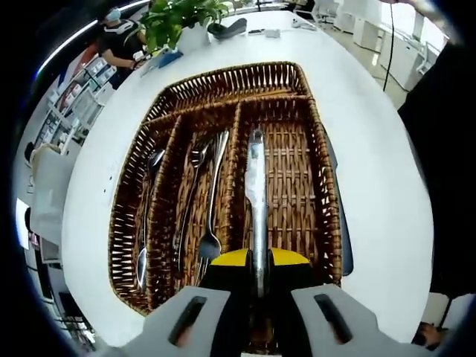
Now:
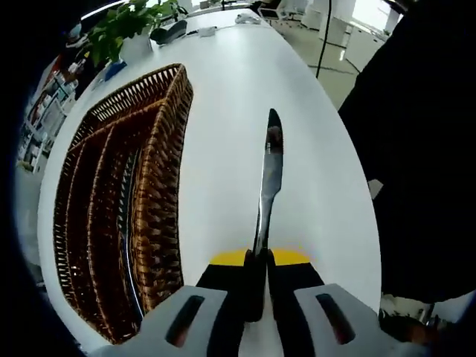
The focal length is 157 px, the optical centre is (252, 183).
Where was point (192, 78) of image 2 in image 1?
hidden
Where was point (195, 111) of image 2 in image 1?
hidden
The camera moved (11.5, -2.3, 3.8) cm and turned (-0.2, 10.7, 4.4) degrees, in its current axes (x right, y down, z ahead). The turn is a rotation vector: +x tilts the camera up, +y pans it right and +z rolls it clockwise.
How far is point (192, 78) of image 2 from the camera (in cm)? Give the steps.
Same point in image 1: hidden, so can't triangulate
Estimated depth ≈ 21.1 cm
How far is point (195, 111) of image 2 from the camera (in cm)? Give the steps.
Same point in image 1: hidden, so can't triangulate
Estimated depth ≈ 17.7 cm
